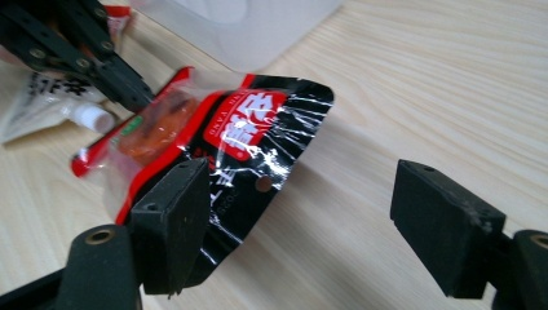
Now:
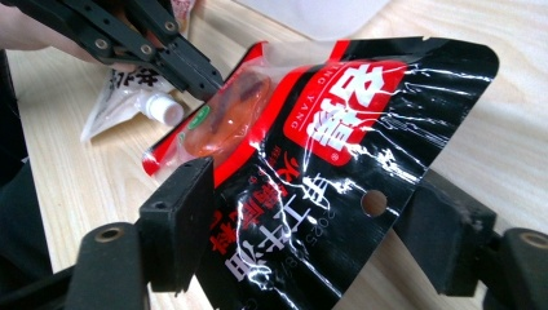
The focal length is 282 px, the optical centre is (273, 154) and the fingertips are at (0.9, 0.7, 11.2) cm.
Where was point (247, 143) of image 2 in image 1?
[174, 145]
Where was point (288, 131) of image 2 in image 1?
[207, 136]
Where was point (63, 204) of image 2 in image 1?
out of view
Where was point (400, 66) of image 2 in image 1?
[282, 95]
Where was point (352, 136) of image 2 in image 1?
[251, 140]
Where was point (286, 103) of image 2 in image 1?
[206, 117]
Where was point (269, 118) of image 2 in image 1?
[193, 127]
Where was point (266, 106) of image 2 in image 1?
[191, 118]
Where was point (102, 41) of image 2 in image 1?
[39, 52]
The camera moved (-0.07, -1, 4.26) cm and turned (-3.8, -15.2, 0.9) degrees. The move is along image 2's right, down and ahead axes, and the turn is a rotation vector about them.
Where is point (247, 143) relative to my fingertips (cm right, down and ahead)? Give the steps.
Same point in image 1: (174, 145)
Lens distortion: small
Without the rotation = (174, 145) rotated by (3.8, 15.2, -0.9) degrees = (252, 128)
Parallax in y = 128 − 143 = -15 px
Pixels from centre = 128 − 154 = -26 px
Depth = (focal length × move down − pixels from centre × move ahead) ÷ parallax = (282 × (-1) − (-26) × 4.26) ÷ (-15) = (-282 − (-110.76)) ÷ (-15) = -171.24 ÷ (-15) = 11.4 cm
Right of the camera = (x − centre x) × depth ÷ focal length = (247 − 273) × 11.4 ÷ 282 = -1.1 cm
Down from the camera = (y − centre y) × depth ÷ focal length = (143 − 154) × 11.4 ÷ 282 = -0.4 cm
From the fingertips = (right, down, depth) − fingertips = (-1.1, -0.4, 11.4) − (0.9, 0.7, 11.2) = (-2.0, -1.1, 0.2) cm
Would closing now pinch that exact spot? maybe
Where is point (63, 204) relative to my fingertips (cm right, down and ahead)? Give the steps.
Same point in image 1: out of view, so can't triangulate
Depth ≈ 20.1 cm
Right of the camera = (x − centre x) × depth ÷ focal length = (63 − 273) × 20.1 ÷ 282 = -15.0 cm
Down from the camera = (y − centre y) × depth ÷ focal length = (204 − 154) × 20.1 ÷ 282 = 3.6 cm
From the fingertips = (right, down, depth) − fingertips = (-15.0, 3.6, 20.1) − (0.9, 0.7, 11.2) = (-15.9, 2.9, 8.9) cm
Would closing now pinch that exact spot? no
